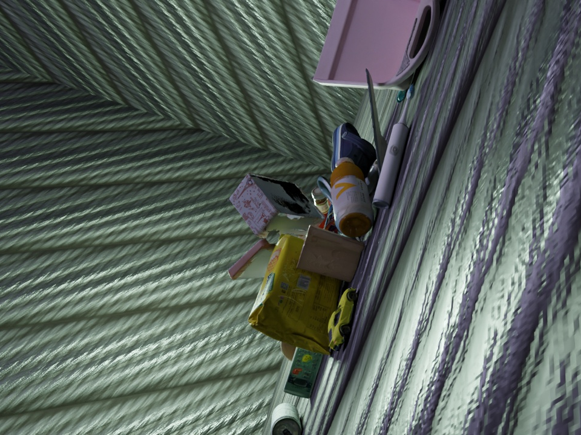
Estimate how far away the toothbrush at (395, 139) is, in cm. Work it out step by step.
Opposite edges: (411, 84), (380, 209)
True size parallel to the image plane ≈ 20.0 cm
Apparent size = √((411 − 380)² + (209 − 84)²) = 129 px
Focal length ≈ 560 px
Depth = focal length × true size / apparent size = 560 × 20.0 / 129 = 86.8 cm
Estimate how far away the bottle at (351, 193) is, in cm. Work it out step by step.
Opposite edges: (344, 157), (357, 237)
True size parallel to the image plane ≈ 14.7 cm
Apparent size = √((357 − 344)² + (237 − 157)²) = 81 px
Depth = focal length × true size / apparent size = 560 × 14.7 / 81 = 101.6 cm
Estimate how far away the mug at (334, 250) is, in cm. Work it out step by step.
Opposite edges: (302, 246), (358, 263)
True size parallel to the image plane ≈ 10.6 cm
Apparent size = √((358 − 302)² + (263 − 246)²) = 59 px
Depth = focal length × true size / apparent size = 560 × 10.6 / 59 = 100.6 cm
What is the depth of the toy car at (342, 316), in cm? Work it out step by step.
Opposite edges: (347, 288), (335, 351)
True size parallel to the image plane ≈ 10.0 cm
Apparent size = √((347 − 335)² + (351 − 288)²) = 64 px
Depth = focal length × true size / apparent size = 560 × 10.0 / 64 = 87.5 cm
